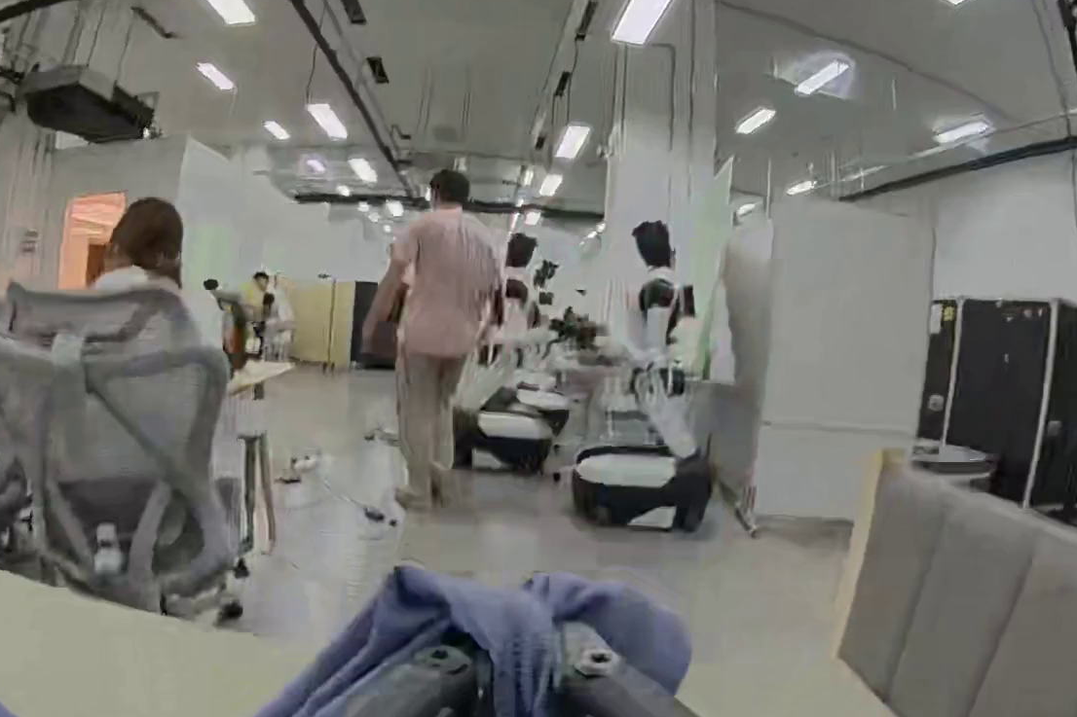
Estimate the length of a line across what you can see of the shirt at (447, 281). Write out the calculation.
Real span ≈ 71.5 cm
Opposite edges: (442, 209), (454, 357)
Apparent span = √((454 − 442)² + (357 − 209)²) = 148 px
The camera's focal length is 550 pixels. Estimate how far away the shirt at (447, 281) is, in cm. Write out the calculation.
Depth = focal length × real span / apparent span = 550 × 71.5 / 148 = 265.7 cm
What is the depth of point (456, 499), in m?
2.896
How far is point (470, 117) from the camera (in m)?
7.306
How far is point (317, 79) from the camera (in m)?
5.963
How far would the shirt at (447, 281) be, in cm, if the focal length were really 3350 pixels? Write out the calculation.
Depth = focal length × real span / apparent span = 3350 × 71.5 / 148 = 1618.4 cm
